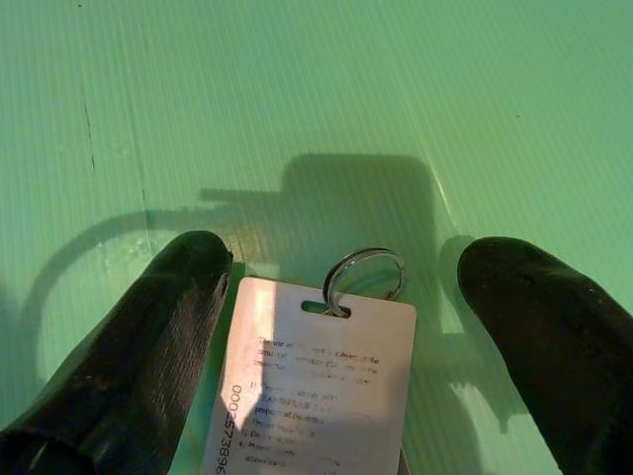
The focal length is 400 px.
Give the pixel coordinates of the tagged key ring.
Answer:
(365, 273)

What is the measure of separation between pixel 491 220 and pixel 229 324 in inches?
3.27

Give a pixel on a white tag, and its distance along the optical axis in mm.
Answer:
[317, 386], 97 mm

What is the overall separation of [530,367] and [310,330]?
49 millimetres

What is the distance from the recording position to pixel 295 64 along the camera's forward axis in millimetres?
137

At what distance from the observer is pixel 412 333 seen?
0.334 feet

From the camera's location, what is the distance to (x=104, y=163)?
126 millimetres

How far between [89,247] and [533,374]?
0.120 meters

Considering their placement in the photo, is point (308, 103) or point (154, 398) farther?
point (308, 103)

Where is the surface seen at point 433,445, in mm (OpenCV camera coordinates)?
(31, 56, 105)

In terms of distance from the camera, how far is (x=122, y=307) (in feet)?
0.226

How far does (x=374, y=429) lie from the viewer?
0.310ft

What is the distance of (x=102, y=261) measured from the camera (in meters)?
0.118

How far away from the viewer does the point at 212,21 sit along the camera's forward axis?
14.2 centimetres

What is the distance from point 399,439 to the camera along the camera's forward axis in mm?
94

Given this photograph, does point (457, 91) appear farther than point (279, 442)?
Yes

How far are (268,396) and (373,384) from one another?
1.00 inches

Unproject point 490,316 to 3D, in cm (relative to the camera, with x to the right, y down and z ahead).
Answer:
(4.0, 1.9, 9.1)

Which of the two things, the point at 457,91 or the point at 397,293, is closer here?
the point at 397,293
